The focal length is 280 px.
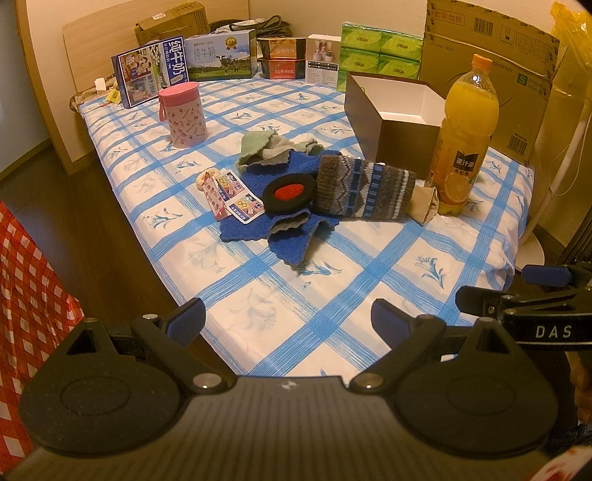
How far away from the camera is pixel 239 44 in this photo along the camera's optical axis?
0.874 meters

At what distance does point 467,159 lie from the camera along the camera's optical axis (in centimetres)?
34.1

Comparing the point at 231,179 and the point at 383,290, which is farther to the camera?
the point at 231,179

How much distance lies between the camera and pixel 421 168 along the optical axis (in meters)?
0.473

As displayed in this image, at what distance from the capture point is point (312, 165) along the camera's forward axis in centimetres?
42.4

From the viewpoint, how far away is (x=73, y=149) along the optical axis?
1.376 meters

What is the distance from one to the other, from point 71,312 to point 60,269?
0.587 meters

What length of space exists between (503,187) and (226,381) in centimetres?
67.7

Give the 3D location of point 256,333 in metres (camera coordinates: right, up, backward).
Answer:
(-0.035, -0.111, -0.291)

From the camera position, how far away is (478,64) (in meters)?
0.258

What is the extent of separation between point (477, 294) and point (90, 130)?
1.116m

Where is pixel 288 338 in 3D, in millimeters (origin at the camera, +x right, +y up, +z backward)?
(1, -115, -287)

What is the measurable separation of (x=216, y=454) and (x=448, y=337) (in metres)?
0.081

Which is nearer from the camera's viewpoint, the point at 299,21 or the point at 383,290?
the point at 383,290

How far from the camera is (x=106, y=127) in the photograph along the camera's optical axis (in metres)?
0.736

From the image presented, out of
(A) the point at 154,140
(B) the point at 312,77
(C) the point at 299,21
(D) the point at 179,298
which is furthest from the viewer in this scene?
(C) the point at 299,21

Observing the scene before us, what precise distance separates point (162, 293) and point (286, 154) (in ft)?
2.273

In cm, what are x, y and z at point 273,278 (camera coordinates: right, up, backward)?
(-1.8, -5.6, -34.3)

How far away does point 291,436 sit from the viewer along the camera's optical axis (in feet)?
0.140

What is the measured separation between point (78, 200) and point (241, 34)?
4.156ft

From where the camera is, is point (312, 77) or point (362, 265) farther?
point (312, 77)

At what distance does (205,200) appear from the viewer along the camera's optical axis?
1.473ft

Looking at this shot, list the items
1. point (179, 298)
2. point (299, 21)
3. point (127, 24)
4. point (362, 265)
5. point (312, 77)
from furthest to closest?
point (299, 21) → point (127, 24) → point (312, 77) → point (362, 265) → point (179, 298)
